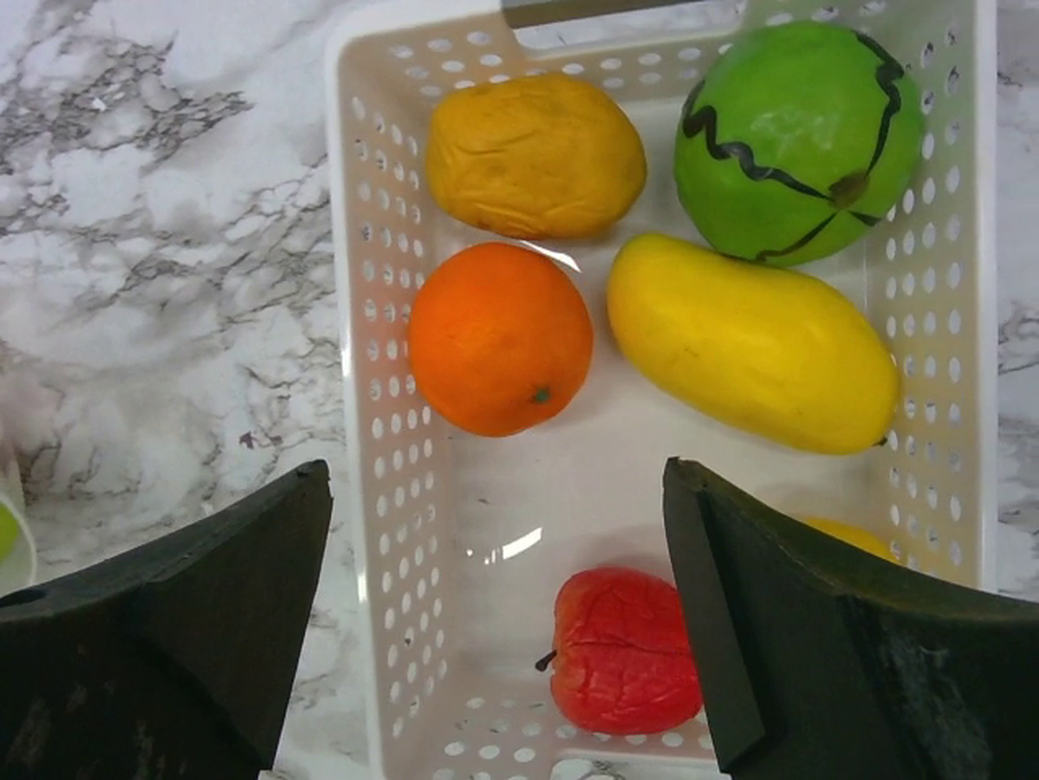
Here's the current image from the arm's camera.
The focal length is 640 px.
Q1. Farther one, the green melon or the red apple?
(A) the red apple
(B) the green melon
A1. A

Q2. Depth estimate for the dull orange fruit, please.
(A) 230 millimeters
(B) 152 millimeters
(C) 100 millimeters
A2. A

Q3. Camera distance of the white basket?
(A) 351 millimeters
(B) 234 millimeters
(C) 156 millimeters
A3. B

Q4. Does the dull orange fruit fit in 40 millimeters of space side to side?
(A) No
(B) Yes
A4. A

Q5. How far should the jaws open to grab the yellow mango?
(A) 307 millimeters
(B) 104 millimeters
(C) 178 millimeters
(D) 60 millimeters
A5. D

